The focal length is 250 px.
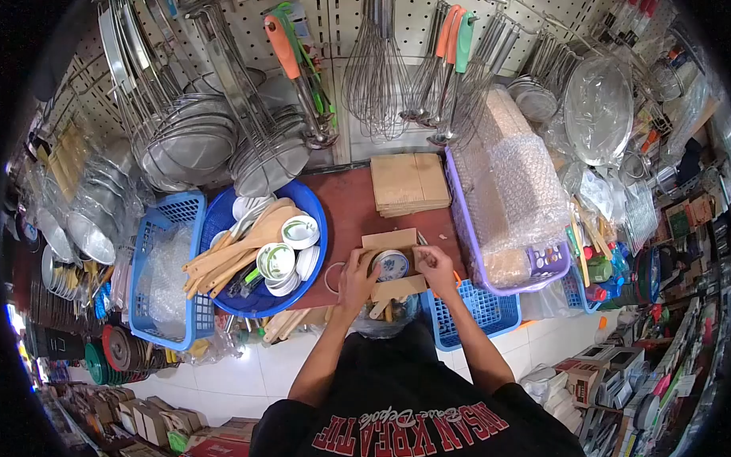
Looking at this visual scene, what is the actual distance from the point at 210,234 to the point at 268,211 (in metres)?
0.188

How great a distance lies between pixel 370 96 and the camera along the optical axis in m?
0.484

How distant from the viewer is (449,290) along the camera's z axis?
48.5 cm

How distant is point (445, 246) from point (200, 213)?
660 mm

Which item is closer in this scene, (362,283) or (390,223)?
(362,283)

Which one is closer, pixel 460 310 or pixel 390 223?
pixel 460 310

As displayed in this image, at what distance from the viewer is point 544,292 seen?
0.880m

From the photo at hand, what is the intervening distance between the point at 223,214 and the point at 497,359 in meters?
0.729

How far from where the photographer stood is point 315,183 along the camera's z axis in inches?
28.99

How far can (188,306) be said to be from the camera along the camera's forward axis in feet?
1.415

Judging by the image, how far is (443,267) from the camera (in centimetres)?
49.8

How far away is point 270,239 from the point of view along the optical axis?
54.8 centimetres

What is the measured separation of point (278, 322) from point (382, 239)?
0.607 m

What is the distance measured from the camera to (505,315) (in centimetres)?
95.4

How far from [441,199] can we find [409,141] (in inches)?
9.68

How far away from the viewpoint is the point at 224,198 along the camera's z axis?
1.854ft

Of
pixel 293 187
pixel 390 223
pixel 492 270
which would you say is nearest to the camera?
pixel 492 270

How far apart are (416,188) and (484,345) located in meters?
0.435

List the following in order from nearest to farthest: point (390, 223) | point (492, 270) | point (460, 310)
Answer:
1. point (460, 310)
2. point (492, 270)
3. point (390, 223)

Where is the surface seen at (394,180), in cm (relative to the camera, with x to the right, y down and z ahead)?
(8.0, -13.2, 66.2)

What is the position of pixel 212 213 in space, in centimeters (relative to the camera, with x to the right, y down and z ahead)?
(-39.9, -4.1, 54.6)

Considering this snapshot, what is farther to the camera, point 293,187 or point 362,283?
point 293,187

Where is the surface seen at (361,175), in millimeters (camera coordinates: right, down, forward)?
(-13, -161, 739)
